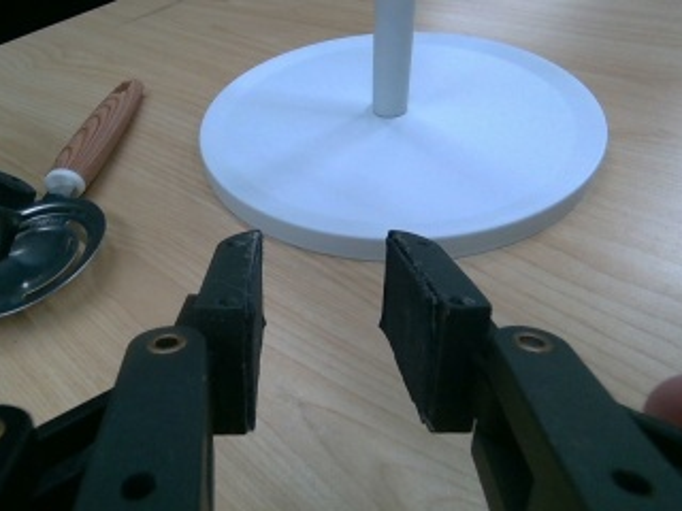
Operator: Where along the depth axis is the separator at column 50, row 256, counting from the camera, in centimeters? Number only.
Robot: 18.2
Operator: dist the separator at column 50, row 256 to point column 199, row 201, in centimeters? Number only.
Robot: 7.1
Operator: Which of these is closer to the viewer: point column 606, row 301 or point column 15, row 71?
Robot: point column 606, row 301
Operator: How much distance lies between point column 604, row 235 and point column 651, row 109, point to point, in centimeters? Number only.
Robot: 11.3
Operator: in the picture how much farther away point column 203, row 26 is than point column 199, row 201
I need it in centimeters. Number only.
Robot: 17.1
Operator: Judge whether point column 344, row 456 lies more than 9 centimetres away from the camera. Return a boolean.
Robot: true
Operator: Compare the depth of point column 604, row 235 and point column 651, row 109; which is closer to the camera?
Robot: point column 604, row 235
